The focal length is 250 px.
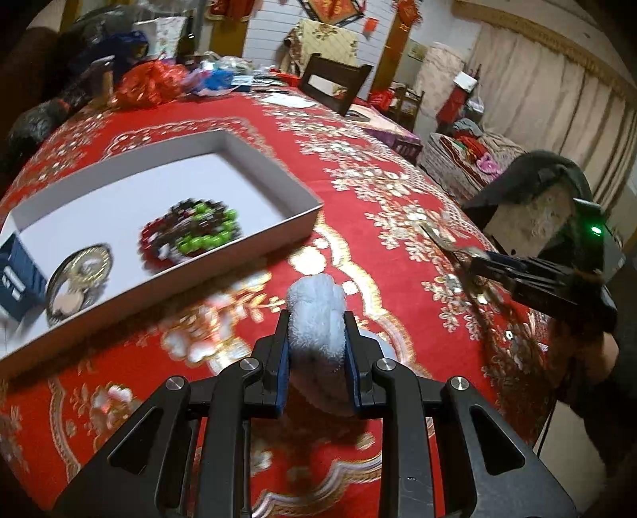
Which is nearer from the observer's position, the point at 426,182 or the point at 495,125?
the point at 426,182

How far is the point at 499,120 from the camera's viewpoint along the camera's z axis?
208.9 centimetres

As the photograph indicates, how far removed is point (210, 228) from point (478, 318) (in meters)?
0.269

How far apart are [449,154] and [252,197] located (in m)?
2.641

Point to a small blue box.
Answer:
(16, 279)

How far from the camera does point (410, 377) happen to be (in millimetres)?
71

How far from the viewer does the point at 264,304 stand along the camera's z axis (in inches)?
6.79

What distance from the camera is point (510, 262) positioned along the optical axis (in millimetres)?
216

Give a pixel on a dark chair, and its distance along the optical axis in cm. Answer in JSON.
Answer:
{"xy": [335, 82], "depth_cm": 71.3}

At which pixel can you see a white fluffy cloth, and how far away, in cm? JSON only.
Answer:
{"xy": [317, 315], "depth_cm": 10.4}

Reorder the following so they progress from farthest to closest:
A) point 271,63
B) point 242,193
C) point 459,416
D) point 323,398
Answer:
point 271,63, point 242,193, point 323,398, point 459,416

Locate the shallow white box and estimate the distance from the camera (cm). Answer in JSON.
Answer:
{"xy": [279, 167], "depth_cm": 23.9}

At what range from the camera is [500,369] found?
0.564 feet

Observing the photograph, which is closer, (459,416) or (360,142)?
(459,416)

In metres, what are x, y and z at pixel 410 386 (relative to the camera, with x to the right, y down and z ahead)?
(0.030, 0.040, 0.066)

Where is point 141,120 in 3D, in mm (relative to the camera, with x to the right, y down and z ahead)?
(-374, -305, 368)

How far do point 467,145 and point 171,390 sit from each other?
10.218 ft

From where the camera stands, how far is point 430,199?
35.8cm

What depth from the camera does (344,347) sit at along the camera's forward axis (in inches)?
3.77

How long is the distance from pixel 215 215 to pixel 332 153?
263 millimetres

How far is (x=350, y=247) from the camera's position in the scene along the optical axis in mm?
233
